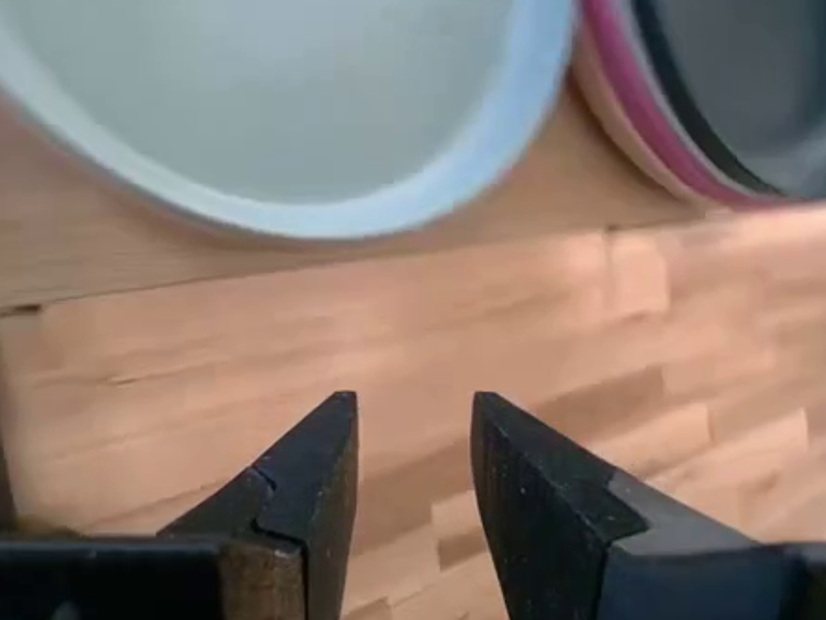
### Sideways move to line up with the dark green plate seen at (774, 60), please.
Right 0.161 metres.

### Vertical misalignment, gripper frame, to the dark green plate seen at (774, 60): how much and which way?
Up 0.071 metres.

### whats the distance gripper tips -> the sage green plate seen at (271, 69)
0.119 metres.

### How far away from the viewer does the dark green plate seen at (774, 60) sit?
0.251 metres.

